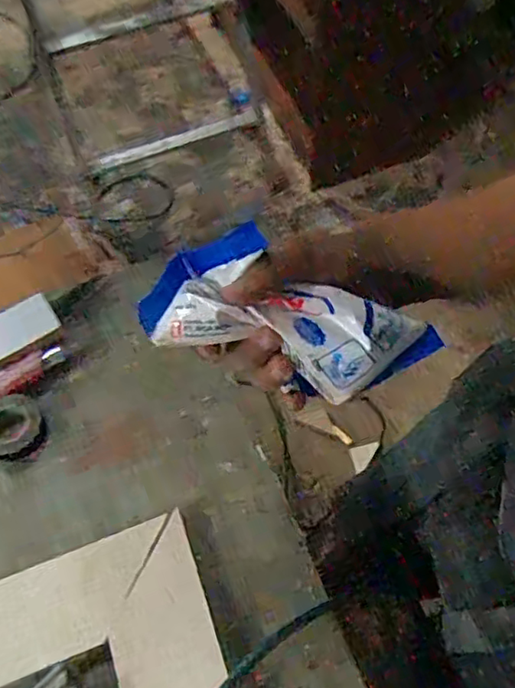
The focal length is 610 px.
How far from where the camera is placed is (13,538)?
0.531 metres

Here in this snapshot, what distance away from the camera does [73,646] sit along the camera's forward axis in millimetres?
479

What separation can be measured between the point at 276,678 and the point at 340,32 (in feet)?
1.469

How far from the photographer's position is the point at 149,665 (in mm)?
463

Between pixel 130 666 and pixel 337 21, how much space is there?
463 mm

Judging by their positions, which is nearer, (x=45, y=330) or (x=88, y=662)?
(x=88, y=662)

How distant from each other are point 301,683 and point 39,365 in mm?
372

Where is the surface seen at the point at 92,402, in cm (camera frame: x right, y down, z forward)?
(-16.0, 5.8, 59.8)

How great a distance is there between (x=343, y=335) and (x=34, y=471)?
0.349 meters

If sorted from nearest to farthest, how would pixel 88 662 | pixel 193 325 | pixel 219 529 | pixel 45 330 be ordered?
pixel 193 325, pixel 88 662, pixel 219 529, pixel 45 330

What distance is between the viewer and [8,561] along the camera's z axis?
0.518 metres

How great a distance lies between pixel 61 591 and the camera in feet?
1.648

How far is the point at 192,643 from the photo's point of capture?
1.548 ft

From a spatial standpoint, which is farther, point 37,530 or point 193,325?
point 37,530

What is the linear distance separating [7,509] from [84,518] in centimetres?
7.2

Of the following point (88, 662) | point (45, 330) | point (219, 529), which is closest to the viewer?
point (88, 662)

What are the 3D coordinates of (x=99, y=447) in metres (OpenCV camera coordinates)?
(-0.148, 0.097, 0.577)

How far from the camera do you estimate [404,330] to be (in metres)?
0.382

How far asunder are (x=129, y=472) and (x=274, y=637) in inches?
7.59

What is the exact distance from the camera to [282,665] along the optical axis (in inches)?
18.32

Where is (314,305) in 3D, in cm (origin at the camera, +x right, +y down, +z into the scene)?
(3.3, -2.2, 35.8)

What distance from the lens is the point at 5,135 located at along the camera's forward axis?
0.585 m
